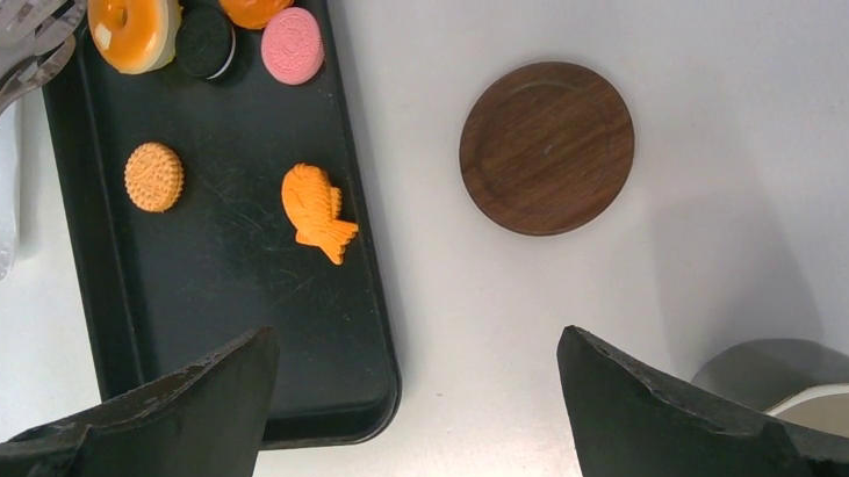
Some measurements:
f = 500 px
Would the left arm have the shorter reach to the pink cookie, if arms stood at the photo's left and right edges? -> Yes.
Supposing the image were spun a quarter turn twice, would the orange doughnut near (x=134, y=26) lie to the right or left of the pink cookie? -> Right.
